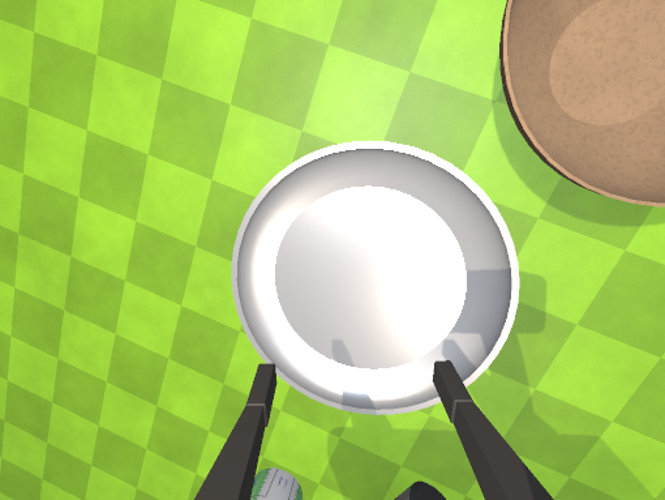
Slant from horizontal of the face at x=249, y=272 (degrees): 34
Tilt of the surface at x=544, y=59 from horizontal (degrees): 38
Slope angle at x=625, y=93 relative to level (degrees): 0
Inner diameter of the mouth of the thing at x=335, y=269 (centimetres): 20
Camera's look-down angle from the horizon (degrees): 74
